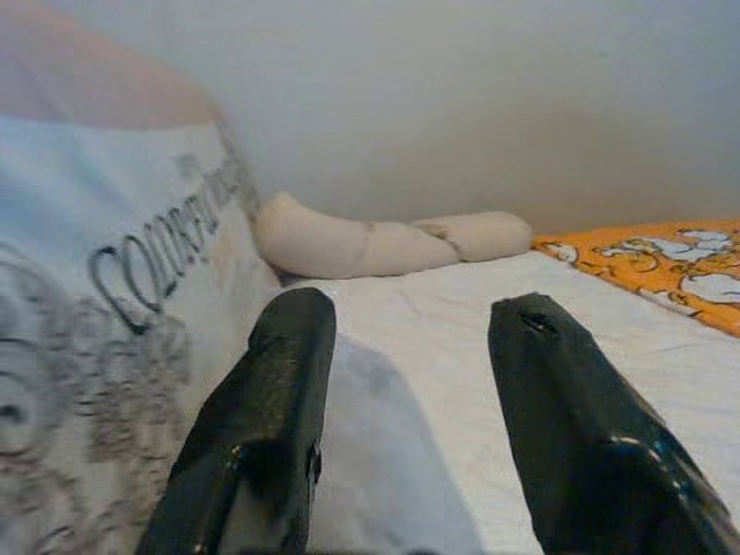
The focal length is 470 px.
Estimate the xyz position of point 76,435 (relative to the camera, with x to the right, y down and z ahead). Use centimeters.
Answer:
(-12.3, 6.4, 19.8)

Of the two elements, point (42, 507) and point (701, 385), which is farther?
point (701, 385)

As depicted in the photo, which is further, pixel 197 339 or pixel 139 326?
pixel 197 339

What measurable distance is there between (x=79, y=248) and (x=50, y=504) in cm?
13.1

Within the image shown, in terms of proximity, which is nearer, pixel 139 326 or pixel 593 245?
pixel 139 326

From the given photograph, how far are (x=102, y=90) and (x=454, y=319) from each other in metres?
0.677

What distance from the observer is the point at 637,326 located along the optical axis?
840 millimetres

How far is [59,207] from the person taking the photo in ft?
0.808

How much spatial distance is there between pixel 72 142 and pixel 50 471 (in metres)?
0.200

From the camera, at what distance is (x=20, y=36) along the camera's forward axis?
0.897 feet

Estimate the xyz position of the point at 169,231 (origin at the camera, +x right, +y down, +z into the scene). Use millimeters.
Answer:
(-176, -44, 413)

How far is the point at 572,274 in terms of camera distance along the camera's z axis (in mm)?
1089

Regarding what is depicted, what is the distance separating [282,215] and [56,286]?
0.850 m

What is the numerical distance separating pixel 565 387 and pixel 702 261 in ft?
4.187

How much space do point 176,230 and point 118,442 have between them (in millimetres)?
249

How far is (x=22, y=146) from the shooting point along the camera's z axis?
235 millimetres

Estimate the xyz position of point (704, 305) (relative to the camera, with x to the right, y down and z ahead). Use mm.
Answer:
(621, 43, 881)

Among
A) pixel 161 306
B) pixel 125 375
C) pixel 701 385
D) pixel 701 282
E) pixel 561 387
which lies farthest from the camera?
pixel 701 282

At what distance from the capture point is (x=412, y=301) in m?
0.980

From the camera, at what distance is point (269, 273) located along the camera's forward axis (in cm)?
98.8

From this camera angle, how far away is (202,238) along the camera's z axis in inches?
20.70

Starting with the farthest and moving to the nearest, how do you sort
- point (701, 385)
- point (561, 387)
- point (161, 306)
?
point (701, 385)
point (161, 306)
point (561, 387)

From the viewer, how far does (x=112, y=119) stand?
0.367 meters
